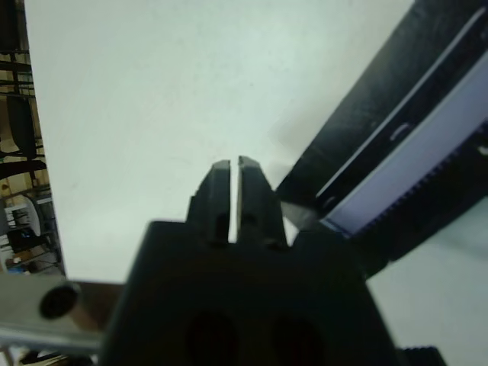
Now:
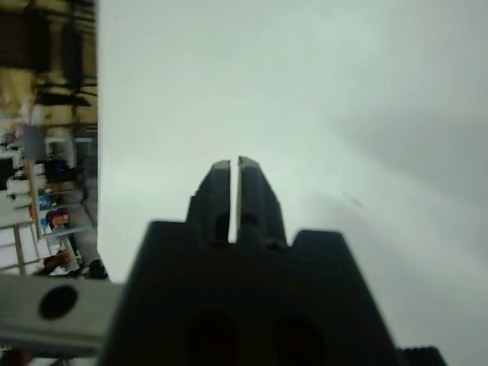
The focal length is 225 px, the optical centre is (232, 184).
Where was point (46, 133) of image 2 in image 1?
[6, 203]
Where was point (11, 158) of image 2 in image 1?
out of view
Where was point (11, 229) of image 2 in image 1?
out of view
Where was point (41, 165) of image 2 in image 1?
[4, 237]
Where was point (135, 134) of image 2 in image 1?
[95, 239]
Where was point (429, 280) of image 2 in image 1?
out of view
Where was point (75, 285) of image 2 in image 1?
on the gripper
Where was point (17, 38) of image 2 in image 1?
out of view
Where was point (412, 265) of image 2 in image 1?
out of view
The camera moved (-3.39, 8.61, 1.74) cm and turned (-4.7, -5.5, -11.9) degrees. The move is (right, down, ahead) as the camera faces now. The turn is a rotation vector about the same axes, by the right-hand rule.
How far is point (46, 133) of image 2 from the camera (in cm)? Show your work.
Match in image 1: (6, 203)
Lens distortion: too large to triangulate
Depth by eye ≈ 202.3 cm
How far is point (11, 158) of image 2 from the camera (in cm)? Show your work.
Match in image 1: out of view, so can't triangulate
Depth by eye ≈ 253.4 cm
